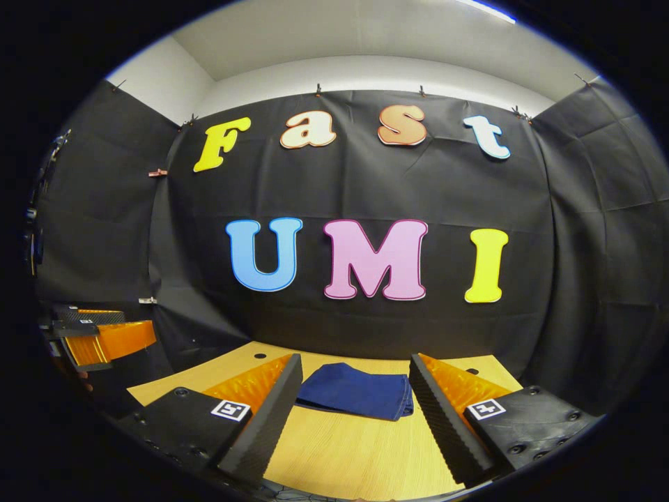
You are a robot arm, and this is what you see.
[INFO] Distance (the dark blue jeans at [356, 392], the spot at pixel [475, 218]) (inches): 31
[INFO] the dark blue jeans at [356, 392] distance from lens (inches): 20
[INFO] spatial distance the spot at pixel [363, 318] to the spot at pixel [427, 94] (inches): 47
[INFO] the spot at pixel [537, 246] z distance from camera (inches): 25
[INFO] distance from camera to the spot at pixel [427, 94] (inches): 29
